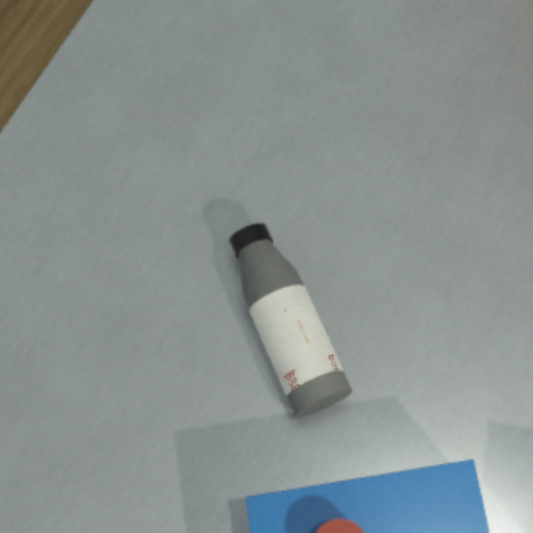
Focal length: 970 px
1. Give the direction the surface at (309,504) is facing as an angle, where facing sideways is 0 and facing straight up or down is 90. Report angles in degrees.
90
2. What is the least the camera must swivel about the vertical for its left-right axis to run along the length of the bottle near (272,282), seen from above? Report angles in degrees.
67
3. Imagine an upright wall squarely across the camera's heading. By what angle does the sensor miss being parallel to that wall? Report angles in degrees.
71
